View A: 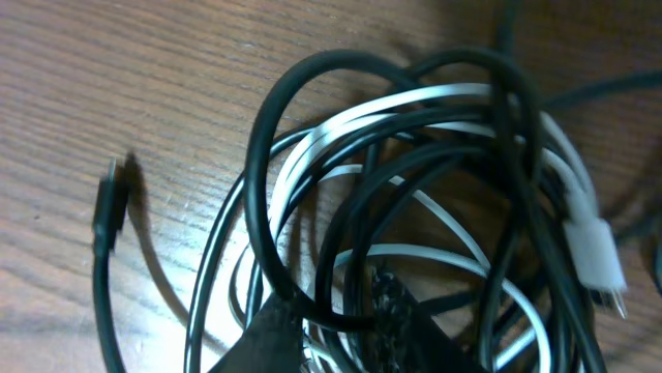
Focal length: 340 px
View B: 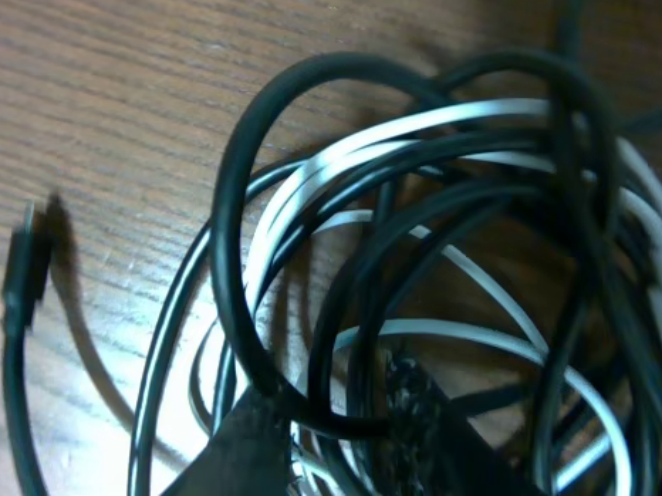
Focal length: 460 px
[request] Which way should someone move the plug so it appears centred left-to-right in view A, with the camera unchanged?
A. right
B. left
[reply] A
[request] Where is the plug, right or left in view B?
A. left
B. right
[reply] A
